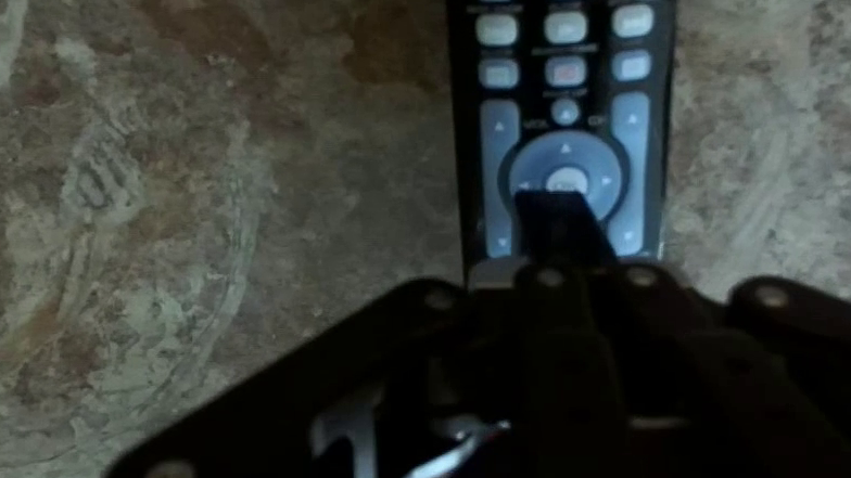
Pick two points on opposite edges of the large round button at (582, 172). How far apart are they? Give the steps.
Physical size ≈ 2.3 cm
Edges: (516, 155), (620, 182)
Apparent size = √((620 − 516)² + (182 − 155)²) = 107 px
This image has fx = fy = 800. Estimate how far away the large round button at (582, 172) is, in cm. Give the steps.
Distance = focal length × physical size ÷ apparent size = 800 × 2.3 ÷ 107 = 17.2 cm
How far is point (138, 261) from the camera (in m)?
0.221
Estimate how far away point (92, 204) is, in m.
0.214
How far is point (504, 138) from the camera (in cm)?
16.7
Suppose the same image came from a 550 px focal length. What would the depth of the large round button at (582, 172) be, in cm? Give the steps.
Distance = focal length × physical size ÷ apparent size = 550 × 2.3 ÷ 107 = 11.8 cm
